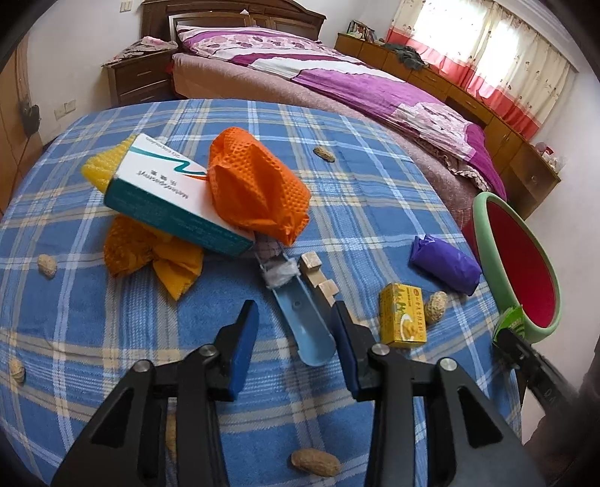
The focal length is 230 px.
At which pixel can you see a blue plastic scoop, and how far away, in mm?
<304, 318>, 128 mm
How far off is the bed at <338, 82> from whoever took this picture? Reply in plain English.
The estimated depth of the bed at <338, 82> from the camera is 697 mm.
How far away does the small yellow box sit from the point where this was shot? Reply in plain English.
From the viewpoint of this photo, the small yellow box is 128 mm away.
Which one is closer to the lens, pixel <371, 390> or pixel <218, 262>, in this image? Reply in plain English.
Depth-wise, of pixel <371, 390> and pixel <218, 262>, the nearer is pixel <371, 390>.
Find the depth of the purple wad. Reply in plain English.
From the look of it, the purple wad is 164 mm from the camera.
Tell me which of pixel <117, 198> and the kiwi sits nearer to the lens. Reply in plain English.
I can't find the kiwi in this picture.
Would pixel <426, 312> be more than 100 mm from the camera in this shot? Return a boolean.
true
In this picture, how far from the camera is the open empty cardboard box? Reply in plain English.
I can't spot any open empty cardboard box.
